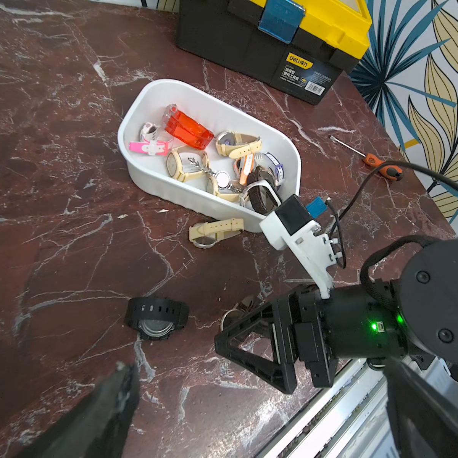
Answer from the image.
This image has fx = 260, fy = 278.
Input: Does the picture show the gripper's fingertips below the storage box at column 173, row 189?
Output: yes
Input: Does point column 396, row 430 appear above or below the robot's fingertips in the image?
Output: below
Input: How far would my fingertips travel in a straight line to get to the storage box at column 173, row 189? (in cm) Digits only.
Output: 27.2
